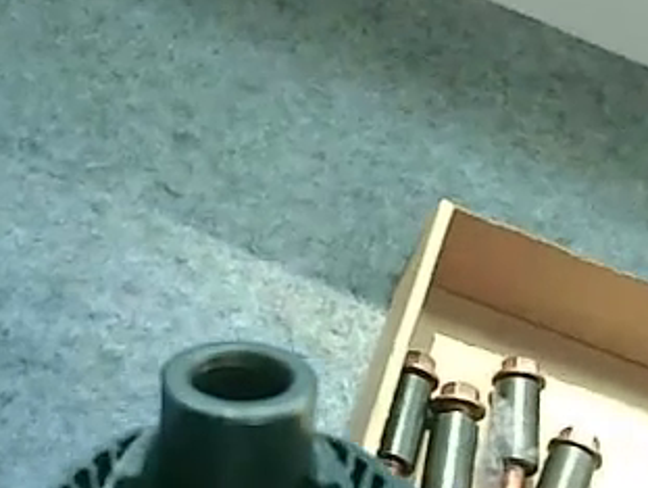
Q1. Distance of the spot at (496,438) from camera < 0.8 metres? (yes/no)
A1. yes

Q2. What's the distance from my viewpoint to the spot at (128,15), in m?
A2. 0.449 metres

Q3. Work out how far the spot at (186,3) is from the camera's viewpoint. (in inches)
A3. 18.3 inches

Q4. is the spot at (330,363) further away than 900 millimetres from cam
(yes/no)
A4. no

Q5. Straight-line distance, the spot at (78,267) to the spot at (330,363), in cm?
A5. 10.5 centimetres

